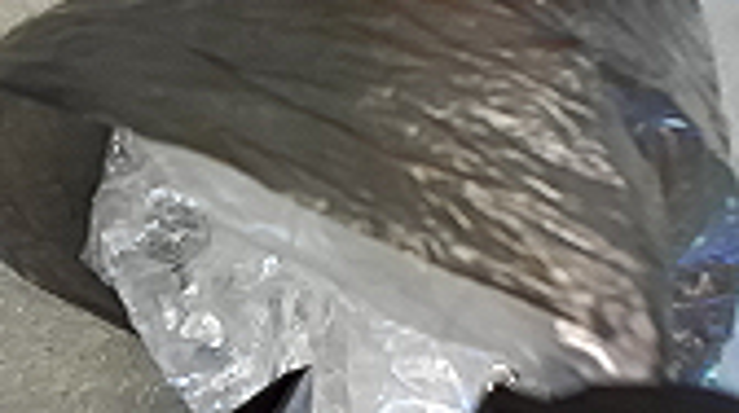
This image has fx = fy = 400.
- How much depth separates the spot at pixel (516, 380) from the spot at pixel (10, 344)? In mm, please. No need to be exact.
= 107
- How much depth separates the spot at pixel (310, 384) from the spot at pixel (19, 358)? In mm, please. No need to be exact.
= 85
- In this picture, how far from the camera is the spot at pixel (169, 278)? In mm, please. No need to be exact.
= 204
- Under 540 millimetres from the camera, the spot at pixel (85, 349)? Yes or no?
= Yes.
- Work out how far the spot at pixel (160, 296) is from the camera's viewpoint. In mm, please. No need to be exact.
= 192
